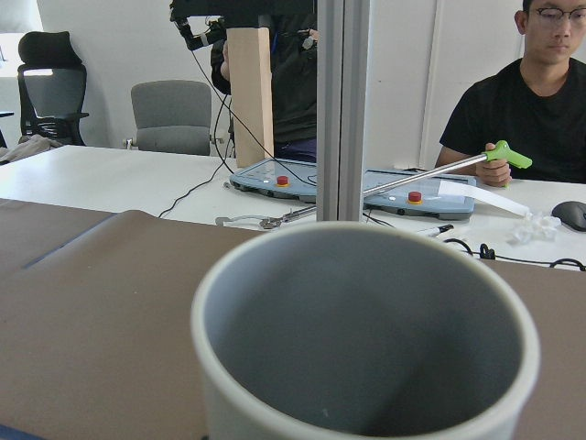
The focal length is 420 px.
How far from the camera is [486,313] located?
118 mm

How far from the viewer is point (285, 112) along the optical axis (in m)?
1.507

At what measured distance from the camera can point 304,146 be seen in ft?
4.940

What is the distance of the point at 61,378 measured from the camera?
0.390 m

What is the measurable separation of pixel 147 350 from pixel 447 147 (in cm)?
122.7

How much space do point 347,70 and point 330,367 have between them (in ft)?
1.397

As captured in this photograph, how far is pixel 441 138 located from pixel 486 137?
0.501ft

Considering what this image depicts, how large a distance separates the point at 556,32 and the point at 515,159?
35.4 centimetres

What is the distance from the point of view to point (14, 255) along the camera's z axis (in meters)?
0.608

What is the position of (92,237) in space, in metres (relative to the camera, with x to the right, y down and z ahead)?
(-0.310, 0.030, 0.651)

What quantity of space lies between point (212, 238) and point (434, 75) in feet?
6.494

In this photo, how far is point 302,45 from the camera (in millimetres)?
1476

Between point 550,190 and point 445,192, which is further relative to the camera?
point 550,190

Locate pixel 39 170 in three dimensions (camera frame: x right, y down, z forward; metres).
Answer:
(-0.783, -0.149, 1.300)

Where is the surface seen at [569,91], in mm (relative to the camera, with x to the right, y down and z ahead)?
(784, -363, 1203)

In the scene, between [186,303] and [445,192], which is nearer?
[186,303]

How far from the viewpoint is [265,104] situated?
1246mm

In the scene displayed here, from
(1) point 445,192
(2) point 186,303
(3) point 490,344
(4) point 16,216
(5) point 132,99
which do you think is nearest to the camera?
(3) point 490,344

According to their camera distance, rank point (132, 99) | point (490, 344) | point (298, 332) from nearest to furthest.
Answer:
point (490, 344) < point (298, 332) < point (132, 99)

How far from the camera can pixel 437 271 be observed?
0.125 metres

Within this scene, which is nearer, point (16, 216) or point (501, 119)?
point (16, 216)

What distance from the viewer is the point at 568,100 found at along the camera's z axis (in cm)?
120.1

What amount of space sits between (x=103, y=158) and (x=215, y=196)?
57.5cm
